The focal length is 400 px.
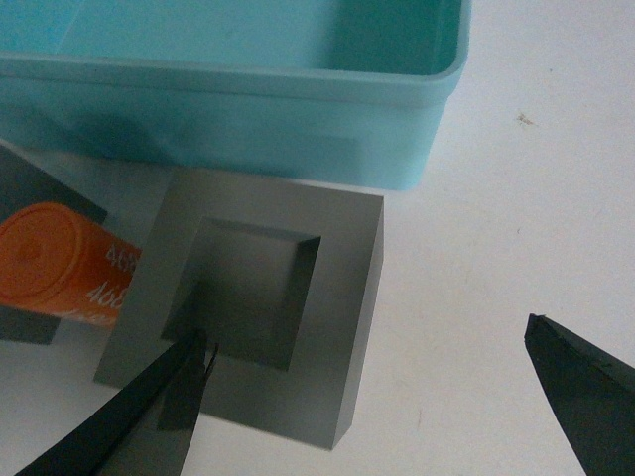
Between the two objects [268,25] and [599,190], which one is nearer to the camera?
[599,190]

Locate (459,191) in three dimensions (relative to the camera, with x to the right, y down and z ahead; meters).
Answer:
(0.085, -0.030, 0.236)

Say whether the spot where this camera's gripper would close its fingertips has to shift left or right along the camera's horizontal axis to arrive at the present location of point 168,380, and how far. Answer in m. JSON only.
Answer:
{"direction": "left", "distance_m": 0.038}

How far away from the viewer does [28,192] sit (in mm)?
207

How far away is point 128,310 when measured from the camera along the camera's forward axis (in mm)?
150

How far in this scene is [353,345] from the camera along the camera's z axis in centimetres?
13.4

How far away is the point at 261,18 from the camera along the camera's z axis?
0.972 ft

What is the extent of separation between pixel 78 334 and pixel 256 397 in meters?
0.168

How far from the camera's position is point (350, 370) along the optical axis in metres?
0.138

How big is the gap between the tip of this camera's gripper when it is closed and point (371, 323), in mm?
121

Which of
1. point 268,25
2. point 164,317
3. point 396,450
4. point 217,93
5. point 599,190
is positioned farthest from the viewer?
point 268,25

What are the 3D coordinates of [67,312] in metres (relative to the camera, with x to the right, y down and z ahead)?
(-0.110, 0.031, 0.172)

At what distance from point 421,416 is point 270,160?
159 millimetres

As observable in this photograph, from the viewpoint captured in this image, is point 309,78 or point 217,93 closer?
point 309,78

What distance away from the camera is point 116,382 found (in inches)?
5.48

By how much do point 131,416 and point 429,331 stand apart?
0.562 feet

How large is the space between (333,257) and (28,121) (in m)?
0.216

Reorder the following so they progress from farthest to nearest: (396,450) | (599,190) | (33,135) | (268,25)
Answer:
1. (268,25)
2. (33,135)
3. (599,190)
4. (396,450)

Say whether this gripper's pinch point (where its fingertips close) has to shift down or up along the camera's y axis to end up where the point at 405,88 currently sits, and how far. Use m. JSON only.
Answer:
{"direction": "up", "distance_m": 0.079}

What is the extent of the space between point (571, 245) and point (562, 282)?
0.022m

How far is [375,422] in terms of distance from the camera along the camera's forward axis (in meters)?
0.201

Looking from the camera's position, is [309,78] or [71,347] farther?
[71,347]

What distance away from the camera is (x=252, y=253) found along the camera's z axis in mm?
161

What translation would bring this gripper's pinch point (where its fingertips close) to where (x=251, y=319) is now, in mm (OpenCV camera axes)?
(-33, 7, 51)

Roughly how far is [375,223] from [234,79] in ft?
0.263

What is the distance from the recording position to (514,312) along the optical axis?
209mm

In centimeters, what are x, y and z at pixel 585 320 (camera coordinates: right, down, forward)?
(13.9, 4.1, 20.3)
